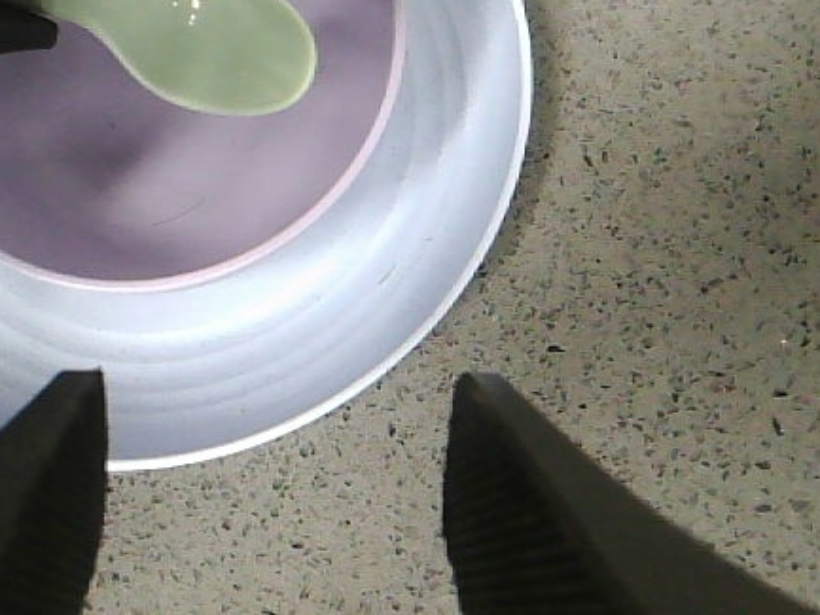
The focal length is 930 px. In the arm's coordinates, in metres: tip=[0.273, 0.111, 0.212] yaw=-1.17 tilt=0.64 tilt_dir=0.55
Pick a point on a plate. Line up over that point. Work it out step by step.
Plate: at (222, 364)
Going straight down, the gripper lands at: (330, 451)
Gap right in the image: about -0.028 m
Gap up in the image: about 0.022 m
Image right, in the arm's axes = (cos(yaw), sin(yaw)) = (cos(-1.17), sin(-1.17)) = (0.390, -0.921)
Image up, in the arm's axes = (-sin(yaw), cos(yaw)) = (0.921, 0.390)
Move = gap right * image right + gap up * image up = -0.028 * (0.390, -0.921) + 0.022 * (0.921, 0.390) = (0.009, 0.034) m
Goal = tip + move = (0.273, 0.111) + (0.009, 0.034) = (0.282, 0.145) m
Distance to move = sqrt(0.009^2 + 0.034^2) = 0.035 m
Lined up to begin with (within 0.02 m)? 0.035 >= 0.02, so no
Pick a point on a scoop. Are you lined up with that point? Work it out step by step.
Scoop: at (201, 33)
Going straight down, the gripper lands at: (330, 451)
Gap right in the image: about -0.027 m
Gap up in the image: about 0.093 m
Image right, in the arm's axes = (cos(yaw), sin(yaw)) = (cos(-1.17), sin(-1.17)) = (0.390, -0.921)
Image up, in the arm's axes = (-sin(yaw), cos(yaw)) = (0.921, 0.390)
Move = gap right * image right + gap up * image up = -0.027 * (0.390, -0.921) + 0.093 * (0.921, 0.390) = (0.075, 0.061) m
Goal = tip + move = (0.273, 0.111) + (0.075, 0.061) = (0.348, 0.172) m
Distance to move = sqrt(0.075^2 + 0.061^2) = 0.097 m
Lined up (within 0.02 m)? 0.097 >= 0.02, so no
